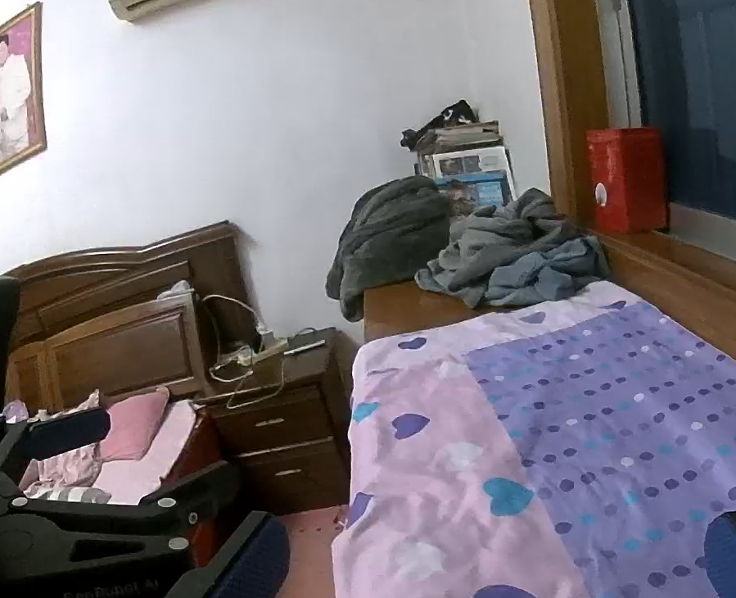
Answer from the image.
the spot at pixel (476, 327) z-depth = 72.4 cm
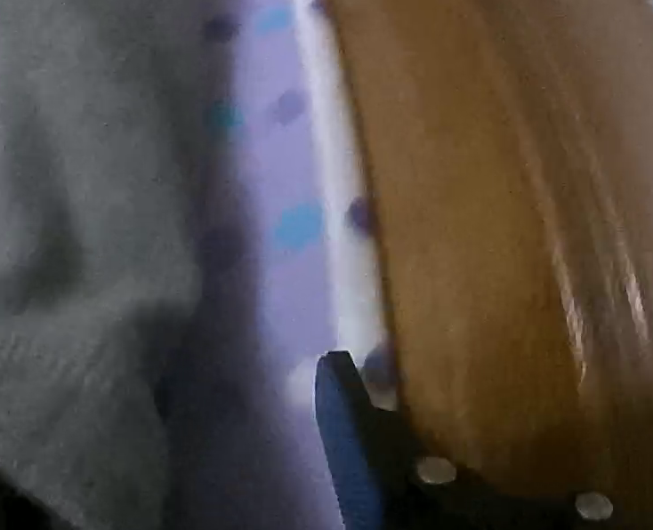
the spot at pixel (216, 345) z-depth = 12.4 cm
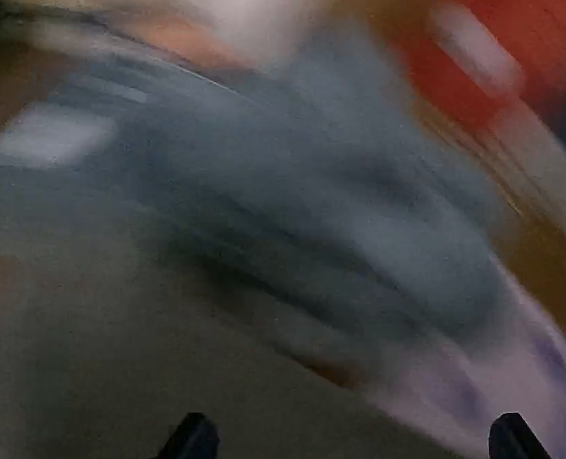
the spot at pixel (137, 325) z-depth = 15.5 cm
